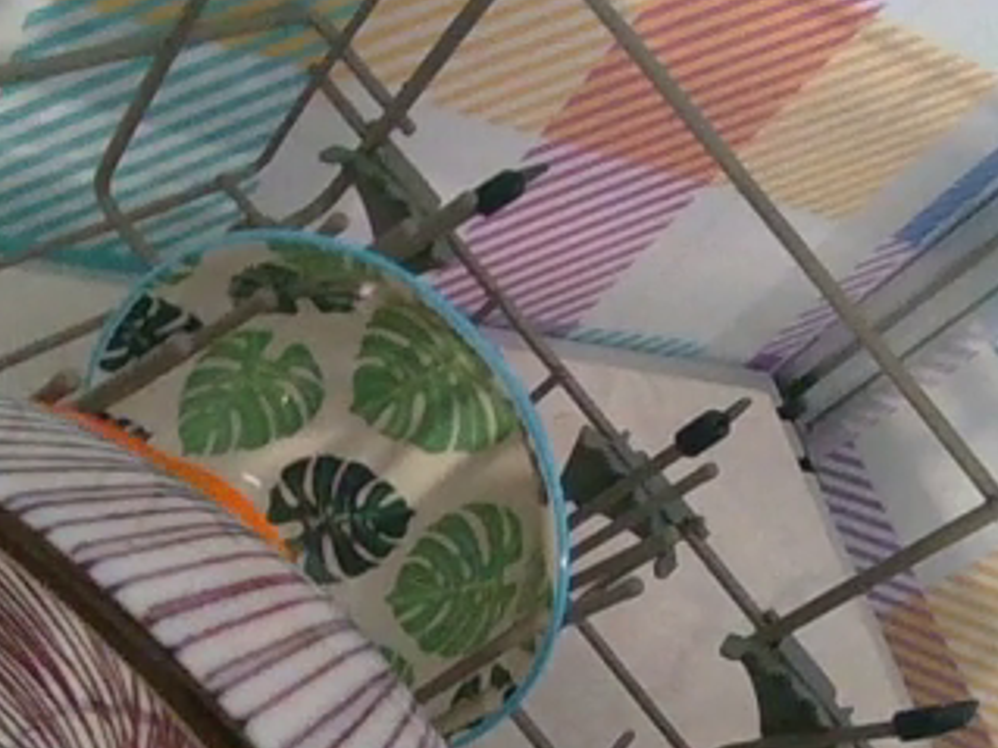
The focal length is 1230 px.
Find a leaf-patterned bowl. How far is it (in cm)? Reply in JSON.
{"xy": [373, 427], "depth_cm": 30.6}
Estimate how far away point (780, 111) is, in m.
0.457
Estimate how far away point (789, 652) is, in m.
0.358
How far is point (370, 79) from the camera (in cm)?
35.2
